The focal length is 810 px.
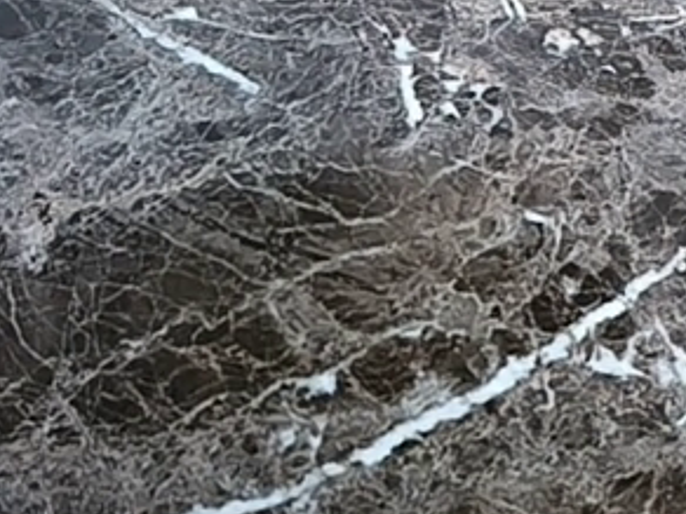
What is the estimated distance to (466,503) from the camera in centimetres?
22.6

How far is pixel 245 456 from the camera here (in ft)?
0.723

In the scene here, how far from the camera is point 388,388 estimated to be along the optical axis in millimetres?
236

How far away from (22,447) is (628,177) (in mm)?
225

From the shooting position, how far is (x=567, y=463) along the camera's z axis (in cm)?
23.7

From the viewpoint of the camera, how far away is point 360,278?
0.815 ft

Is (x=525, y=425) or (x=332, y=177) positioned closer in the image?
(x=525, y=425)

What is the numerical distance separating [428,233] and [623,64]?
121mm

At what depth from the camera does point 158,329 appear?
0.230 m

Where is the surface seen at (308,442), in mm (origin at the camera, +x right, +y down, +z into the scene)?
(-10, 53, 225)

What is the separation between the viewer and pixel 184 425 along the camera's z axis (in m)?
0.221

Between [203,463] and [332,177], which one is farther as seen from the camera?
[332,177]

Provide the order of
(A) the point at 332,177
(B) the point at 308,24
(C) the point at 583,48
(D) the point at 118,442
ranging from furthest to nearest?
1. (C) the point at 583,48
2. (B) the point at 308,24
3. (A) the point at 332,177
4. (D) the point at 118,442

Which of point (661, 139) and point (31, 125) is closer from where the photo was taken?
point (31, 125)

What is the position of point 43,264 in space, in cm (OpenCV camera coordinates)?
(-9.0, 0.2, 23.1)

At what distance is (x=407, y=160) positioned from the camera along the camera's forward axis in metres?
0.268

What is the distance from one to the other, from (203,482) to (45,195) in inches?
3.96

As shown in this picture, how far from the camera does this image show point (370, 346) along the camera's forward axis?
24.0 cm

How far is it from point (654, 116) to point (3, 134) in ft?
0.787

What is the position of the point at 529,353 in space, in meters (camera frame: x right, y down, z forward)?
(0.059, 0.030, 0.249)

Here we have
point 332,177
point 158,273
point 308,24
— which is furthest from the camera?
point 308,24

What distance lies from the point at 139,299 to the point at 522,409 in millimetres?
121

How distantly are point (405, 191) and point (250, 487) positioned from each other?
0.108 m
